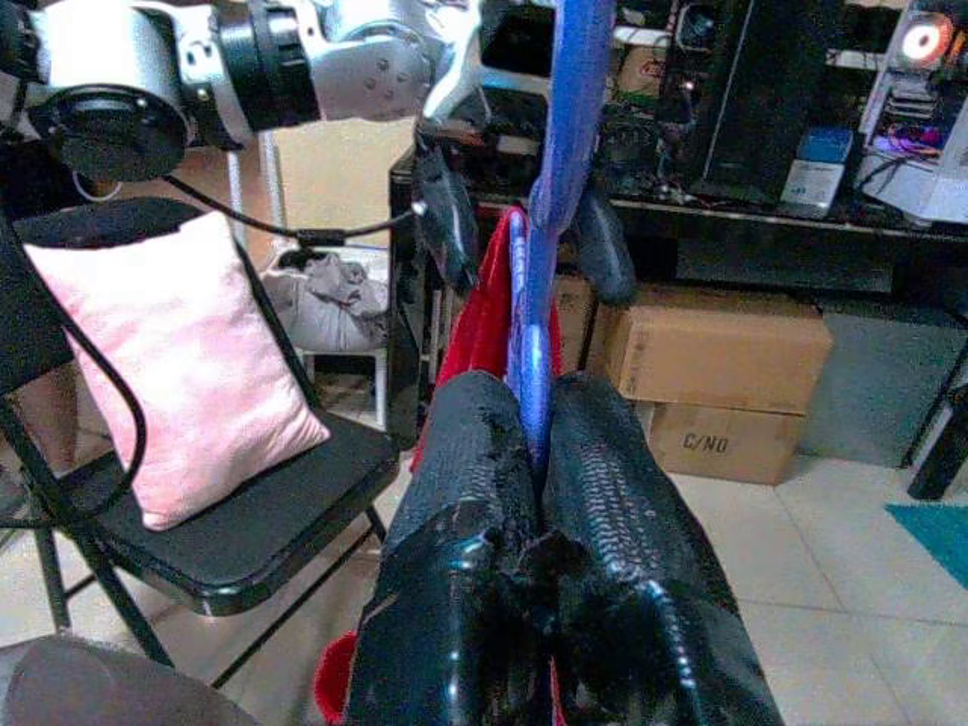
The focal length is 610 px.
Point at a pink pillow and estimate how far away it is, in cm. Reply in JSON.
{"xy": [167, 306], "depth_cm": 80.0}
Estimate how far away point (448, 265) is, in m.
0.220
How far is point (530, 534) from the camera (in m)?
0.062
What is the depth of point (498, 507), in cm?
6.2
